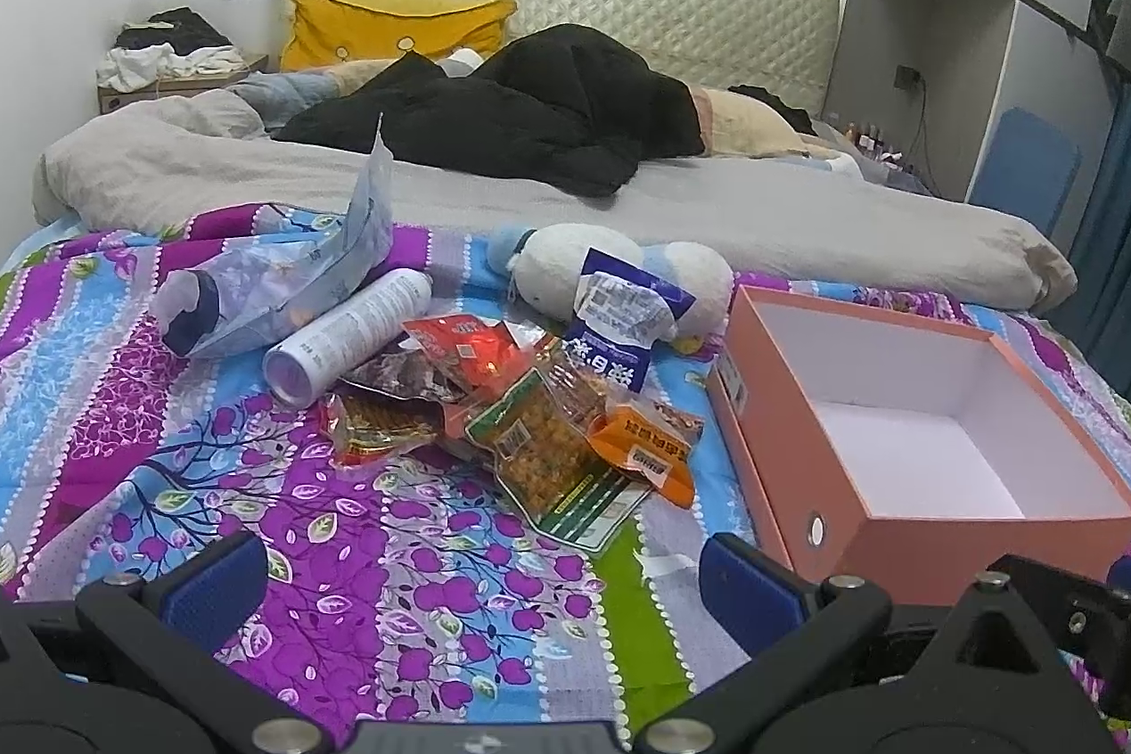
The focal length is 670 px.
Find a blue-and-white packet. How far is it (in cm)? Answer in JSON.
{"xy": [617, 323], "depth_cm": 61.2}
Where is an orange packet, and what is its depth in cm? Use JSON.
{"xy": [652, 444], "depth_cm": 52.0}
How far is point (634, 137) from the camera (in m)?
1.069
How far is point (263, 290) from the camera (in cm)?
62.1
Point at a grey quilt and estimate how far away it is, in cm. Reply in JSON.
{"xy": [573, 208], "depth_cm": 89.1}
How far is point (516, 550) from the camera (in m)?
0.448
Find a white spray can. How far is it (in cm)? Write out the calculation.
Position in the image: (345, 341)
Endpoints: (332, 308), (368, 359)
Span in the image = √((368 - 332)² + (359 - 308)²) = 62 px
Real span ≈ 5.7 cm
Distance from the camera = focal length · real span / span in the image = 670 · 5.7 / 62 = 61.6 cm
